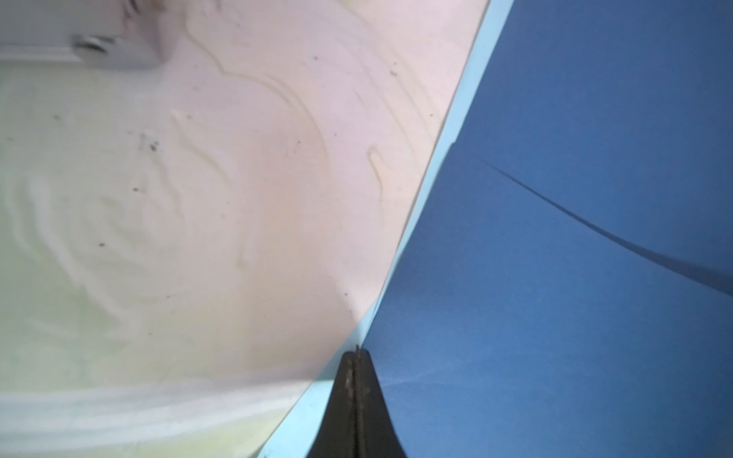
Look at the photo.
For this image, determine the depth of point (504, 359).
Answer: 11.3 centimeters.
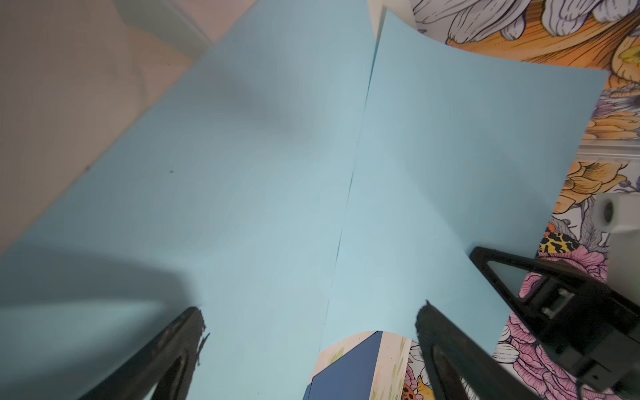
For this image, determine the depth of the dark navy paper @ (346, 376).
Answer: 26.5 centimeters.
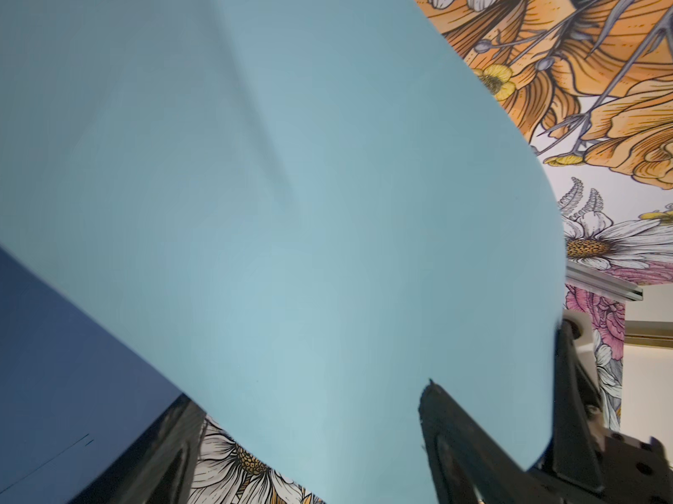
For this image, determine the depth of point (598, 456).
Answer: 17.6 centimeters.
